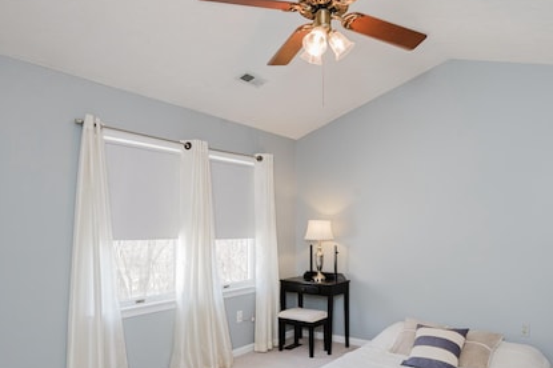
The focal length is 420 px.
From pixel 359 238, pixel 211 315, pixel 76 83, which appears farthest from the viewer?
pixel 359 238

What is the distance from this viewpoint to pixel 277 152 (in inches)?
202

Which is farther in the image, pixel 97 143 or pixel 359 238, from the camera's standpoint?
pixel 359 238

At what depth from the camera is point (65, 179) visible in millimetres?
3195

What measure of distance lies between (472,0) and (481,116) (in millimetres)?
1447

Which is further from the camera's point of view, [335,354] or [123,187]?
[335,354]

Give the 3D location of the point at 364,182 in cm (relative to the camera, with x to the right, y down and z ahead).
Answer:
(99, -1, 473)

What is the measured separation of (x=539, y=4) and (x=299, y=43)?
1.63 metres

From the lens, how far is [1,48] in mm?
2902

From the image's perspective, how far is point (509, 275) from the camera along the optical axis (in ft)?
12.3

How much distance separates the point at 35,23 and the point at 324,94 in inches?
100

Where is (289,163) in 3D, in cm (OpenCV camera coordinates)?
(17, -24, 528)

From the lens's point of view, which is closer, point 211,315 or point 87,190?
point 87,190

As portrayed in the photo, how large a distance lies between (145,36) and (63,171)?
113cm

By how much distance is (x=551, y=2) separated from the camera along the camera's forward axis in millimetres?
2662

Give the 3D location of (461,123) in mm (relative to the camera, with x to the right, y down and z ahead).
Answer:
(1817, -586, 4136)

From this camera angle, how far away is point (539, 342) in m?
3.56

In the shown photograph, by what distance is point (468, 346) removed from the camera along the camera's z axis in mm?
3301

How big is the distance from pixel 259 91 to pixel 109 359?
103 inches

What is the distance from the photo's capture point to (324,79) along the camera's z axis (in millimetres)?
4114

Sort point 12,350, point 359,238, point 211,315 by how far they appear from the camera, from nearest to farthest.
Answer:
1. point 12,350
2. point 211,315
3. point 359,238

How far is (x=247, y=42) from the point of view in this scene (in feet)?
10.9

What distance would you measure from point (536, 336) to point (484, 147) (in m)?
1.79
